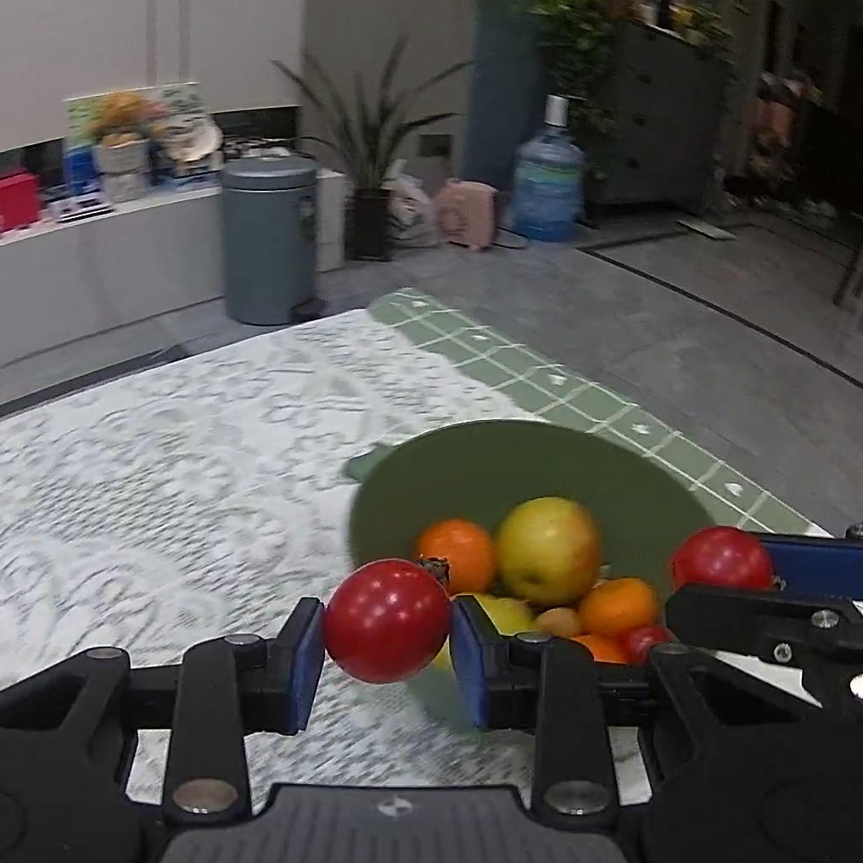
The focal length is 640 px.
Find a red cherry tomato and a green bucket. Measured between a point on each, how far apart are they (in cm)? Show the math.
Red cherry tomato: pixel (388, 620), depth ≈ 14.6 cm
Green bucket: pixel (463, 471), depth ≈ 37.2 cm
Offset in the image plane ≈ 5.3 cm
Depth offset = 37.2 - 14.6 = 22.6 cm
Total distance = sqrt(offset in the image plane^2 + depth offset^2) = sqrt(5.3^2 + 22.6^2) = 23.2 cm
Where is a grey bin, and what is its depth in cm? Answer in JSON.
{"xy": [270, 226], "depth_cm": 143.4}
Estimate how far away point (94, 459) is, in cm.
45.2
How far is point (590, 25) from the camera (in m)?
2.052
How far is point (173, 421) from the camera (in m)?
0.498
